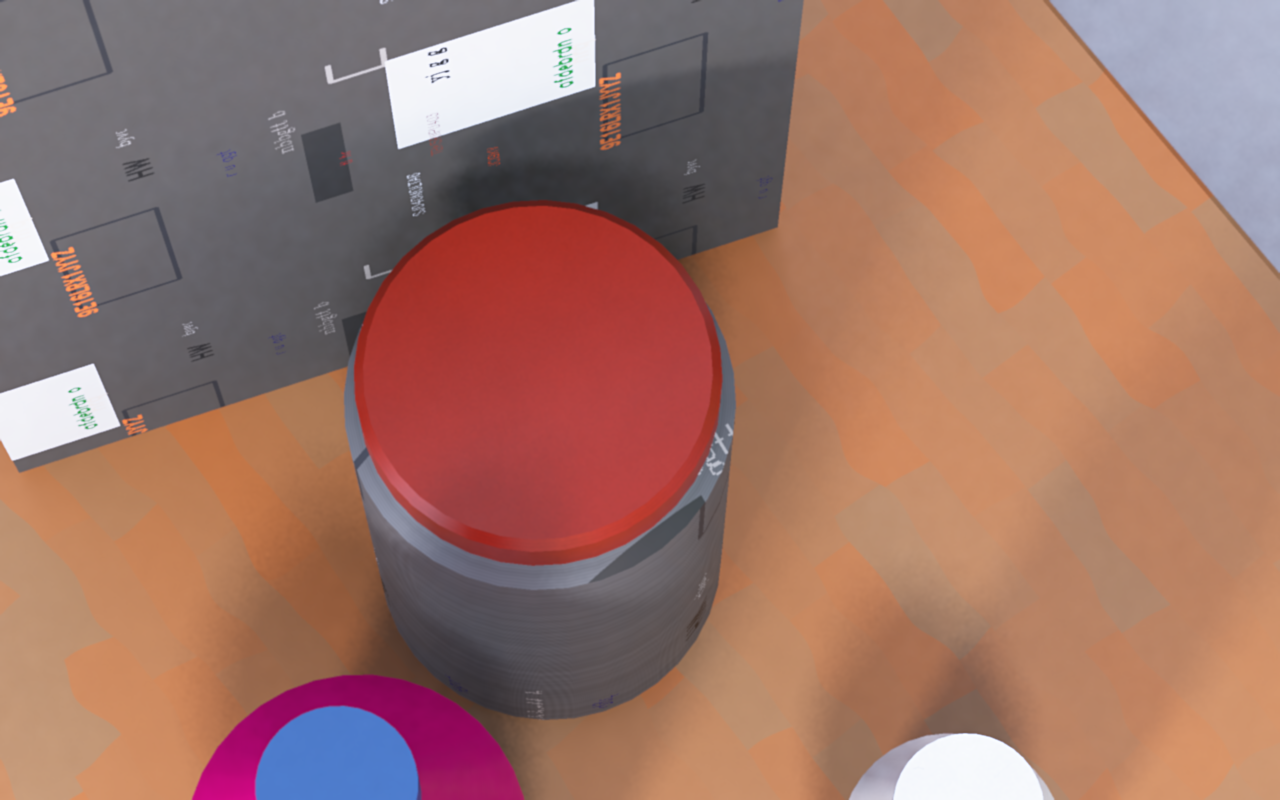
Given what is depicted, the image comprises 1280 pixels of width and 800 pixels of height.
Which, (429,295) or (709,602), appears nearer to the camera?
(429,295)

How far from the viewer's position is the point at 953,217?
3.112 ft

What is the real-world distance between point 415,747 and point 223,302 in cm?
15.5

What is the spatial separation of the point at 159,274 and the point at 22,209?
64 millimetres

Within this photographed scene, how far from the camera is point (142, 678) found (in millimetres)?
914

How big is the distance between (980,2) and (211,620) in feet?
0.801

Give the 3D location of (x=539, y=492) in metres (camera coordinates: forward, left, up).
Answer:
(0.773, 0.020, -0.018)

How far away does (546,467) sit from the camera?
774 mm

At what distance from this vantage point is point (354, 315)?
90.2 centimetres

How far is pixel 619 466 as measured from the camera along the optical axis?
0.774 m

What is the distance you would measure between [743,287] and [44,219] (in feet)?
0.708

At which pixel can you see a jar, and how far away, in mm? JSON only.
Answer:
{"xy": [543, 456], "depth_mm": 775}

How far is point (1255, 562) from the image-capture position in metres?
0.923

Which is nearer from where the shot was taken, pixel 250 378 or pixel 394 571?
pixel 394 571

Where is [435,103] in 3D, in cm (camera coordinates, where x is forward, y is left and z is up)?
(79.6, 4.2, 6.1)

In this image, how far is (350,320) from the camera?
90.5 centimetres

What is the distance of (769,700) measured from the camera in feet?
2.995

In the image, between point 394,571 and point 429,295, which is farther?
point 394,571
